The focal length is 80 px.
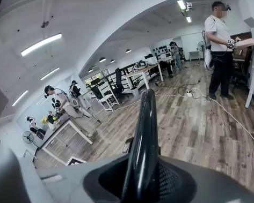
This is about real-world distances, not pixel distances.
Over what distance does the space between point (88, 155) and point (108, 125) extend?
0.84 meters

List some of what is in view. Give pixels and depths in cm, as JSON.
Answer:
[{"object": "backrest", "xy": [119, 78], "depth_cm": 297.4}]

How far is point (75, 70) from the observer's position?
5894mm

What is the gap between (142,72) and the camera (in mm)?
2285

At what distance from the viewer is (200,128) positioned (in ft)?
2.69

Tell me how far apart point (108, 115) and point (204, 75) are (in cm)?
378.0

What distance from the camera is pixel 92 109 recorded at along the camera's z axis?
3.92 metres

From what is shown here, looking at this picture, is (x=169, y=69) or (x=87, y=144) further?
(x=169, y=69)

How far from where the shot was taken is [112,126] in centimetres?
191.0

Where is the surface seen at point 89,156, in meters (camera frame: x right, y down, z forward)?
(-0.778, 1.050, 1.342)

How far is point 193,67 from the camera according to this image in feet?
11.23

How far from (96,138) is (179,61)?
528.0 centimetres

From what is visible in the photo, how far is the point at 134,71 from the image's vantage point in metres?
2.56

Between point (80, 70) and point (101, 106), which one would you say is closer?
point (101, 106)

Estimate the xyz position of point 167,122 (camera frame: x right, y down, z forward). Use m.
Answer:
(0.688, 0.351, 1.240)

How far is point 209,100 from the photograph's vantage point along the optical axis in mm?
1152

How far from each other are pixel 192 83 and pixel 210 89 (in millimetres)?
830

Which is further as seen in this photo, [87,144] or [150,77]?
[150,77]
